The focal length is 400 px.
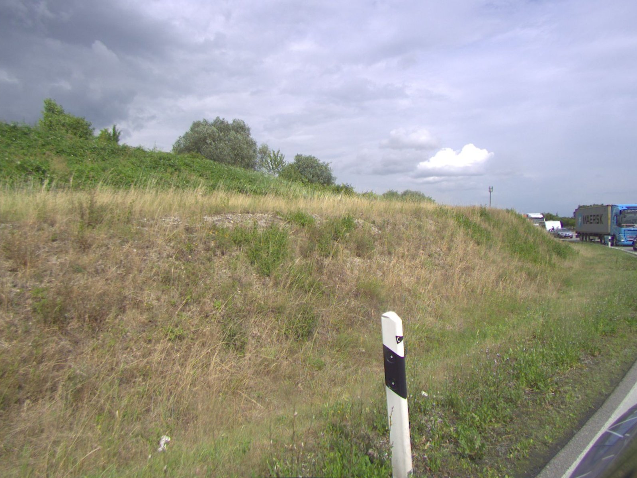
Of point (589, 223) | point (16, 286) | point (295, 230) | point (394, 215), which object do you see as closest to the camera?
point (16, 286)

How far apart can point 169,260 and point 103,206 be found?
1.60 metres

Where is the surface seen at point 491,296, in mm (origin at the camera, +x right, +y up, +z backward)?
(4453, -1424, -10439)

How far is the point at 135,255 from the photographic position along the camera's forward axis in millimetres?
5995

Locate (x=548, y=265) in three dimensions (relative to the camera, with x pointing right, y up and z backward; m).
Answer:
(8.46, -0.93, -14.95)

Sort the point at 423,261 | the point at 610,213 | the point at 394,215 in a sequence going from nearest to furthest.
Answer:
the point at 423,261 < the point at 394,215 < the point at 610,213

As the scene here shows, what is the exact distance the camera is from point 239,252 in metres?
7.21

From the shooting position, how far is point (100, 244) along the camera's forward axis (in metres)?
5.96

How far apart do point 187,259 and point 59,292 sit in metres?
1.99

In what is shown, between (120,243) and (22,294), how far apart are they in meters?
1.66

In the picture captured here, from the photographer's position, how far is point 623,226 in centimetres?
3792

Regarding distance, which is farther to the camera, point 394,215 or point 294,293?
point 394,215

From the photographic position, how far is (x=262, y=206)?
9815 mm

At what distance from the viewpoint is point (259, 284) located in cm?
669

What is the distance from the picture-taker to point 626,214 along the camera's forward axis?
3862 cm

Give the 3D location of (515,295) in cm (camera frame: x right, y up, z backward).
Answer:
(535, -147, -1102)

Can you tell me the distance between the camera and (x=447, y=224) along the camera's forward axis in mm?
15039

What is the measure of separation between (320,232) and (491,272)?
6129 millimetres

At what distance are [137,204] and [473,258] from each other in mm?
9862

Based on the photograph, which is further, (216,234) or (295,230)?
(295,230)

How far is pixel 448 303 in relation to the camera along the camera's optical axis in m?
8.97

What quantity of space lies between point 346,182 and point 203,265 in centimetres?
3478
